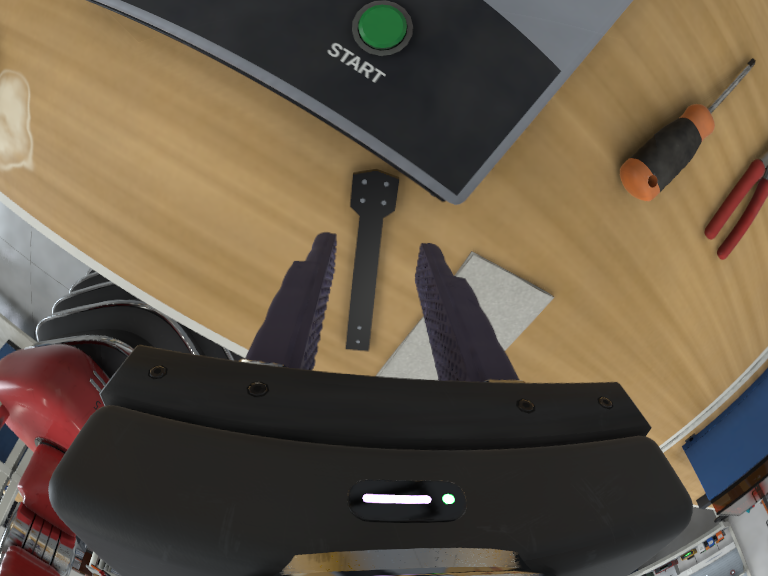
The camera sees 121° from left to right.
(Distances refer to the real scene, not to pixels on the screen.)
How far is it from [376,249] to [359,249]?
0.039 feet

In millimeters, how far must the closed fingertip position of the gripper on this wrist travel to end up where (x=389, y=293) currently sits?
76

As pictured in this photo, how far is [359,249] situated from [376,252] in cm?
1.2

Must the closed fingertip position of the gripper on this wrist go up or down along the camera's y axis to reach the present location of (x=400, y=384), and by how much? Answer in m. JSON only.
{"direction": "down", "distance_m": 0.039}

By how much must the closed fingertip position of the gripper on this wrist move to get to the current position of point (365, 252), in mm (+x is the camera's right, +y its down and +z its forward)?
(-9, -7, 46)

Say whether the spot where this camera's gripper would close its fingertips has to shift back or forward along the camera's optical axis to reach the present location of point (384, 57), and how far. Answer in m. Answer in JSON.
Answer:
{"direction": "back", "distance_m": 0.076}

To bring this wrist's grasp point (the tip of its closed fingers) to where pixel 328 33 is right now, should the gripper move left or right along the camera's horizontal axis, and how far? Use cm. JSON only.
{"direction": "left", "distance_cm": 1.9}

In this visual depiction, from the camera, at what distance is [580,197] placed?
237 millimetres

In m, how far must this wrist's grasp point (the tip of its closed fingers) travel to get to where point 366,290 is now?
0.07

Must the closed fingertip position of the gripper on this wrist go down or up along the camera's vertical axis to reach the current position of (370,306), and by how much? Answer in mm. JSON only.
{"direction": "down", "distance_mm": 32}

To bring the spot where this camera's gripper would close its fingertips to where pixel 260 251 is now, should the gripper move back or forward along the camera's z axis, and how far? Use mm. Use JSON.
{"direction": "forward", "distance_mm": 50}

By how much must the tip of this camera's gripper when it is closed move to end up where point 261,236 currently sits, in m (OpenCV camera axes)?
(-0.084, -0.020, 0.044)

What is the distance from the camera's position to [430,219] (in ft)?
0.81

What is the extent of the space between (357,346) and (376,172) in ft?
0.48

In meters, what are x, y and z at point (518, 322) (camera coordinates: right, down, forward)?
(0.115, 0.030, 0.296)

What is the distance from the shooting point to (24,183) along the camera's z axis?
0.21 metres

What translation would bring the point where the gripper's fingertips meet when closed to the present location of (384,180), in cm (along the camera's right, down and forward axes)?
(0.4, -5.1, 1.8)

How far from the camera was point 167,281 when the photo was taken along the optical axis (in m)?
0.27

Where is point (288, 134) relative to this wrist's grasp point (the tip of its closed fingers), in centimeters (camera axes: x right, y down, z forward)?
(-5.7, -8.0, 0.5)

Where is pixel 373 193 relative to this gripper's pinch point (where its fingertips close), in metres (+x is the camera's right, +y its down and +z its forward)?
(-0.003, -0.044, 0.023)
